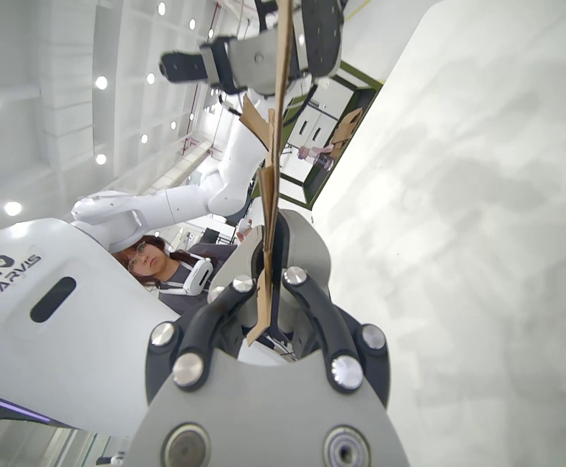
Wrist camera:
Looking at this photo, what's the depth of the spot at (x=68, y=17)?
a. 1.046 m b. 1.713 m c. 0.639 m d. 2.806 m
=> d
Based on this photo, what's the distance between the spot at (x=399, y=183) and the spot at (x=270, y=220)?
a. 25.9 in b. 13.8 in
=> b
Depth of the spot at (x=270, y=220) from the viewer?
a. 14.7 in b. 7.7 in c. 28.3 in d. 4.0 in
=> d
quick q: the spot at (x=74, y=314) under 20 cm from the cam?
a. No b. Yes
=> a
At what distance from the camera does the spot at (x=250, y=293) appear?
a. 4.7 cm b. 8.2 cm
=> b
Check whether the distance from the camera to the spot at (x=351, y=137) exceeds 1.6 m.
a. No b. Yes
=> a
